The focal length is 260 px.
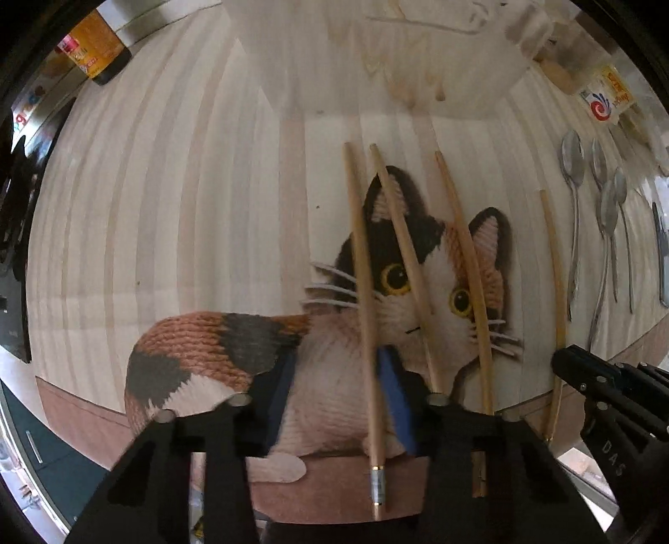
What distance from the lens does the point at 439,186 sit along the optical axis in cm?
13.1

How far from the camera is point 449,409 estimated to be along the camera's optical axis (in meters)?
0.072

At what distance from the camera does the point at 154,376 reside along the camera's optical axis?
125mm

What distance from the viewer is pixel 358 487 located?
12.1 centimetres

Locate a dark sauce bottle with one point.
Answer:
[96,50]

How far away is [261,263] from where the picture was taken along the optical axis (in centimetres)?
12.9

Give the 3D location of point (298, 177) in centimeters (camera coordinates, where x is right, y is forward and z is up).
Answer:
(-2.1, 13.2, 5.8)

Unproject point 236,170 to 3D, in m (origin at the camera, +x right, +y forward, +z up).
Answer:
(-0.059, 0.132, 0.066)

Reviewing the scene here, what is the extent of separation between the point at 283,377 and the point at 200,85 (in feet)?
0.719

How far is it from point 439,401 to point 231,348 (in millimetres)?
104

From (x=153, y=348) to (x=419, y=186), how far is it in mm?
186

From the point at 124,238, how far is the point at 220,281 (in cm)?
8.9

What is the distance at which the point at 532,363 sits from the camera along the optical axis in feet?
0.411

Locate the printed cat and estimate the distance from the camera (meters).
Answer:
[447, 268], 0.128 meters

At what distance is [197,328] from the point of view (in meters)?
0.126

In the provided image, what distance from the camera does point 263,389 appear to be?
0.083 meters
